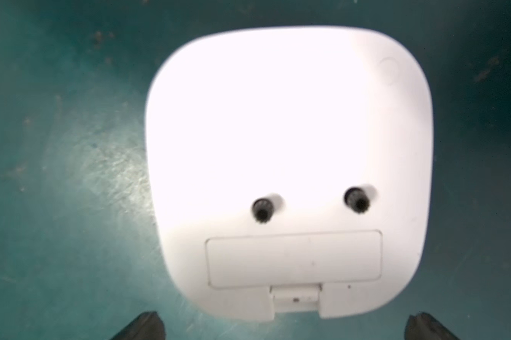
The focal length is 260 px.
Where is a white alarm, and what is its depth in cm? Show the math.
Position in the image: (290, 129)
Edge pixels: (149, 179), (431, 166)
Size in the image = √((431 − 149)² + (179 − 166)²) = 282 px
Real size ≈ 9.5 cm
Depth = focal length × real size ÷ size in the image = 260 × 9.5 ÷ 282 = 8.8 cm
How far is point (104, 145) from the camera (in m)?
0.119
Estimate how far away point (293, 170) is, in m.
0.084
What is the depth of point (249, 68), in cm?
7.9
